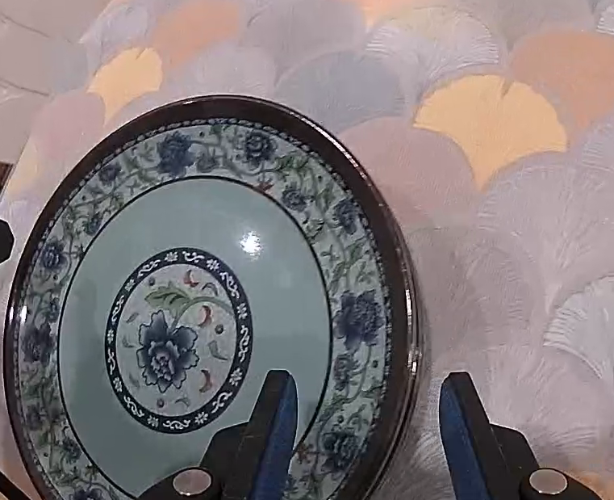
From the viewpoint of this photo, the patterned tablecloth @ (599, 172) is 15.2 cm away.
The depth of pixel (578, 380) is 13.6 cm.
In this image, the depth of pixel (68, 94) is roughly 26.4 cm.
